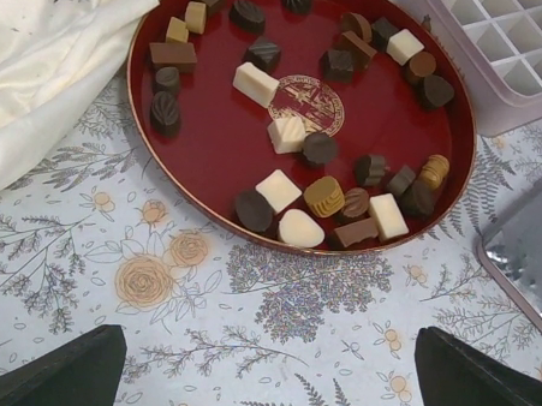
The gripper lines up with the round red tray at (210, 155) by moving to the left.
The displacement taking the round red tray at (210, 155) to the chocolate at (286, 133), expressed in the camera's left/right, up/down and forward/back, is 6.0 centimetres to the right, 1.8 centimetres up and 0.5 centimetres forward.
